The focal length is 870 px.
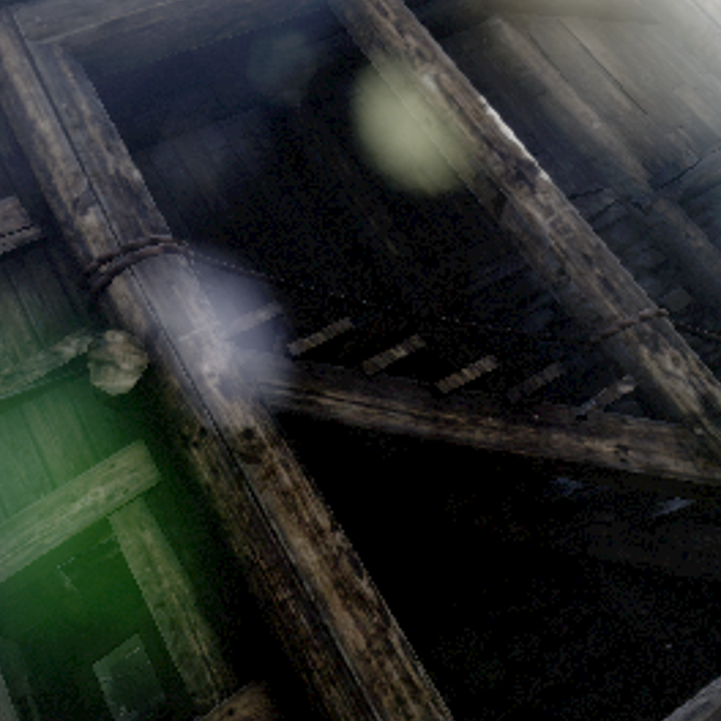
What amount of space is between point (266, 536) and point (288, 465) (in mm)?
350

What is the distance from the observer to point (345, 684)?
4.07m

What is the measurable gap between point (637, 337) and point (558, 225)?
774 millimetres

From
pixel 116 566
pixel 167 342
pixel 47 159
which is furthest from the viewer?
pixel 116 566

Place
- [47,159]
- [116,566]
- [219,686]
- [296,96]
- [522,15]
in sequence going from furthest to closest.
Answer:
[116,566]
[522,15]
[296,96]
[47,159]
[219,686]

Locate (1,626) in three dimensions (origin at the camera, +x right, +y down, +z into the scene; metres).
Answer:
(-3.78, 2.70, 9.63)

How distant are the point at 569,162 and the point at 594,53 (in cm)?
144

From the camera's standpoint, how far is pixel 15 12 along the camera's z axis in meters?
4.94

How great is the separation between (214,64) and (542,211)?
3.22 metres

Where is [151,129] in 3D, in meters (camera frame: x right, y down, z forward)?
(-1.82, -2.02, 7.28)

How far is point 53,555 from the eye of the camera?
171 inches

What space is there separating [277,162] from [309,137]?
36 cm

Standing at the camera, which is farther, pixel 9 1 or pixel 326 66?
pixel 326 66

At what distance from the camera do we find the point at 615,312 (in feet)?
16.5

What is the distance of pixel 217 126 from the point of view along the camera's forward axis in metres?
7.52

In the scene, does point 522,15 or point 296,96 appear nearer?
point 296,96

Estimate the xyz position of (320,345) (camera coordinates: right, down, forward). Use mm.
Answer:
(-215, -110, 4658)

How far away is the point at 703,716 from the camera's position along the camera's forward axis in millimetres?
4350

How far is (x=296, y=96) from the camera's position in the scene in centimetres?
764

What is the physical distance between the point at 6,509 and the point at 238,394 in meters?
1.22

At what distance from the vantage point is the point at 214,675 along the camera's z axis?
4192 mm

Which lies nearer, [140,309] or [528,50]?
[140,309]

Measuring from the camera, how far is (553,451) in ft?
15.5
